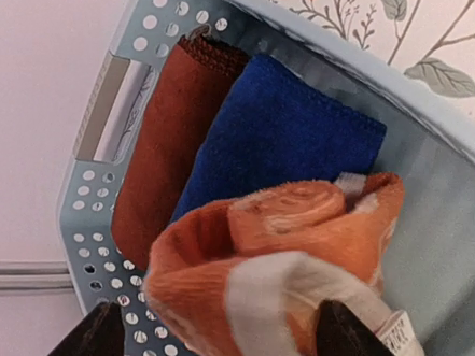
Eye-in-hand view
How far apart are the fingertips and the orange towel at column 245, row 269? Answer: About 19 mm from the orange towel at column 245, row 269.
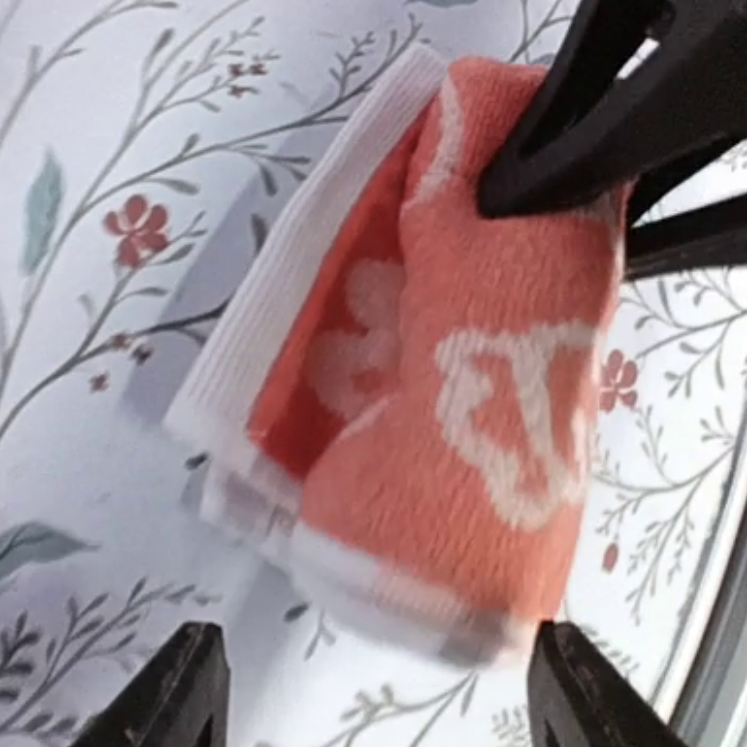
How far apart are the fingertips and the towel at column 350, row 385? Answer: About 56 mm from the towel at column 350, row 385.
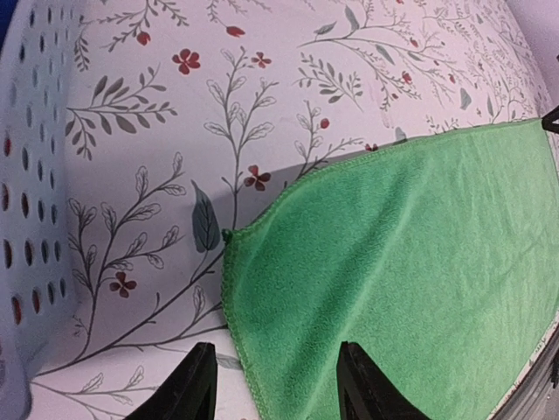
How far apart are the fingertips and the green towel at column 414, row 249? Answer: About 138 mm from the green towel at column 414, row 249.
